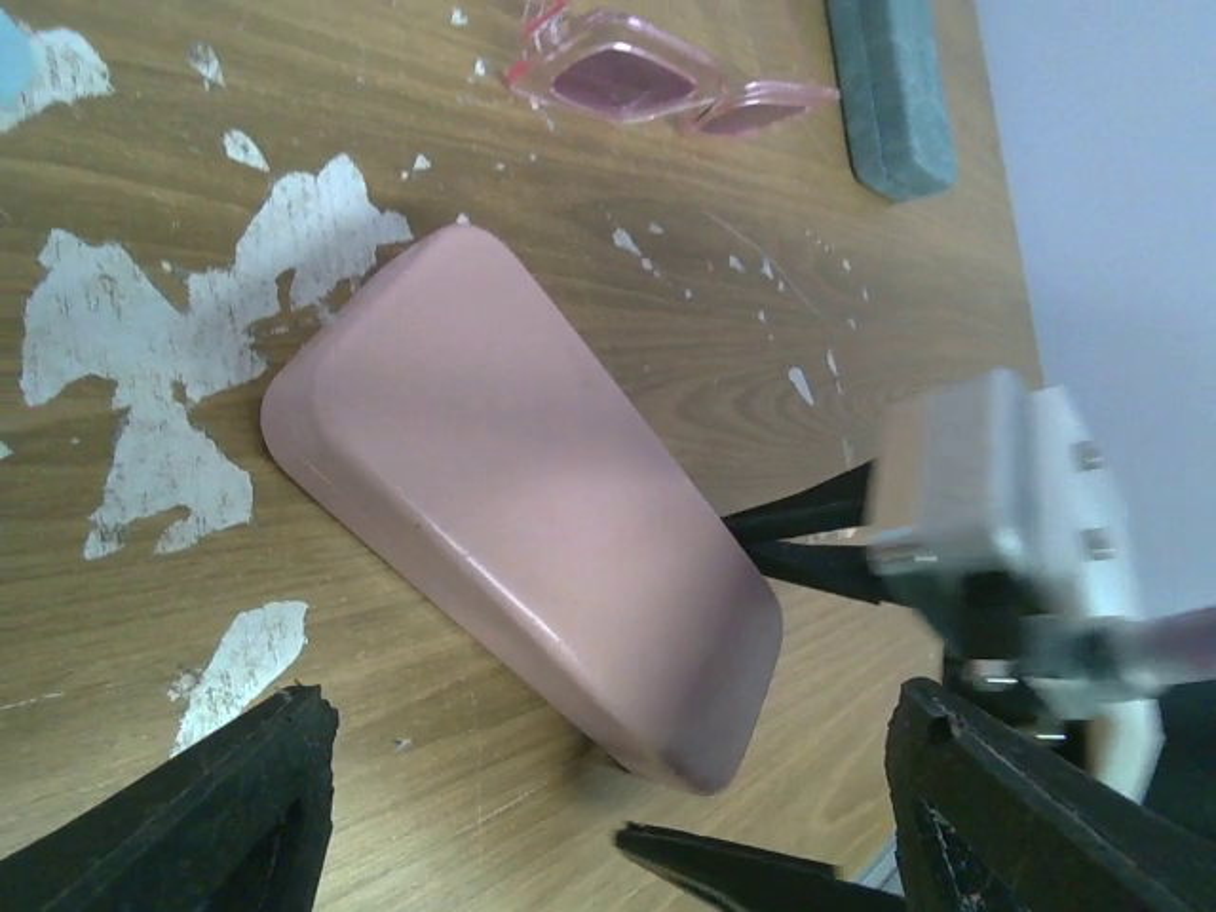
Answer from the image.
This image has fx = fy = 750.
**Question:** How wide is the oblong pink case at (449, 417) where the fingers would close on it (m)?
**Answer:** ~0.072 m

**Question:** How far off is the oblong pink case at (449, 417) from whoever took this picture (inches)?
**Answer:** ~6.2 in

